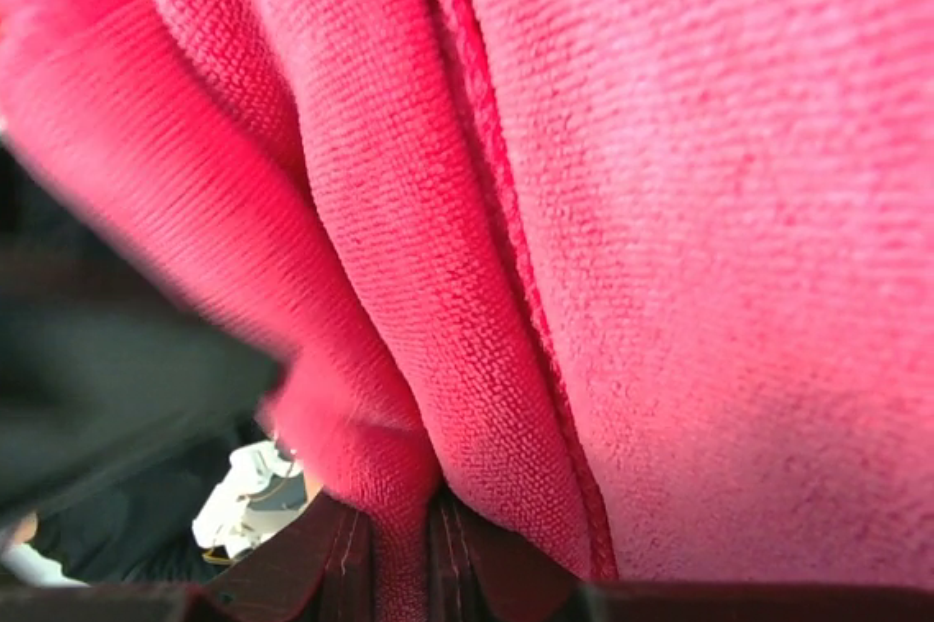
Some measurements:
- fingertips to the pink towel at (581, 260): 79 millimeters
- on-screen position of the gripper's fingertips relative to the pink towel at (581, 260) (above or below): below
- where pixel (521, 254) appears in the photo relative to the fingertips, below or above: above
